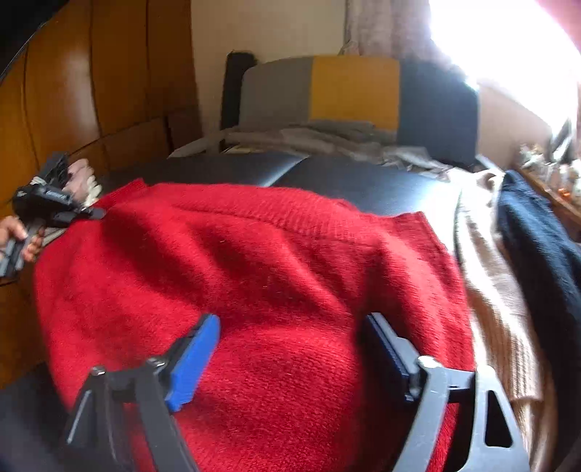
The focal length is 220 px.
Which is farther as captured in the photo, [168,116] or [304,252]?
[168,116]

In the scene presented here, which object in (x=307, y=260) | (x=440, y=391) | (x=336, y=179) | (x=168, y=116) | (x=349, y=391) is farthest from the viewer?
(x=168, y=116)

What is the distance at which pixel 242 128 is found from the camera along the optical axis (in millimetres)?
992

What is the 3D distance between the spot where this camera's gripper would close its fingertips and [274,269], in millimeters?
29

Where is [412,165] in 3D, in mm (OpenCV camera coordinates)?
(384, -275, 586)

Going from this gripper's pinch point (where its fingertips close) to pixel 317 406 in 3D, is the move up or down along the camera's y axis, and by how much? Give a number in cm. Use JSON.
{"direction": "down", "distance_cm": 2.9}

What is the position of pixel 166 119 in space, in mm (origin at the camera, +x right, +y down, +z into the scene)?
(-739, -799, 1008)

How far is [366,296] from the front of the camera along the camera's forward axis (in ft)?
0.404

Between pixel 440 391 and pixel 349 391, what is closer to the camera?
pixel 440 391

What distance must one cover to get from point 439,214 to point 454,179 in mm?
473

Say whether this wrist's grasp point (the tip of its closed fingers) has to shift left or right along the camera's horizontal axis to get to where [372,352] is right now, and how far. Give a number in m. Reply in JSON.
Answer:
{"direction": "right", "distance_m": 0.039}

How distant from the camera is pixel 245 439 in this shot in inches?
2.69

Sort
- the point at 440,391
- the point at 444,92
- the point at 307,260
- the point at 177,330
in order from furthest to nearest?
the point at 444,92, the point at 307,260, the point at 177,330, the point at 440,391

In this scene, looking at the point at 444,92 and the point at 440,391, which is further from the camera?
the point at 444,92

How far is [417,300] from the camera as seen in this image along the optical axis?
0.343 ft

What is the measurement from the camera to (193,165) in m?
0.464

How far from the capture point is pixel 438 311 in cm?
10.4

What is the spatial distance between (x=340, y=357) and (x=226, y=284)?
78 mm

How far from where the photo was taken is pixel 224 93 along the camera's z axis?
0.970 m

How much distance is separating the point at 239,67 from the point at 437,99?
0.995 m

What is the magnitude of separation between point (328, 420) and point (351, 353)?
36mm

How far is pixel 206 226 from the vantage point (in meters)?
0.151

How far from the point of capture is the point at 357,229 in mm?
151

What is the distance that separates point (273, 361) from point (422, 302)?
0.273 feet

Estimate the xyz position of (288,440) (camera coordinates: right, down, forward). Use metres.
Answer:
(-0.001, 0.080, 0.069)

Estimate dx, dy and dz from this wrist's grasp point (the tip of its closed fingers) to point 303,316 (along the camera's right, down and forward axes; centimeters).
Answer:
(0.6, -0.2, -1.3)
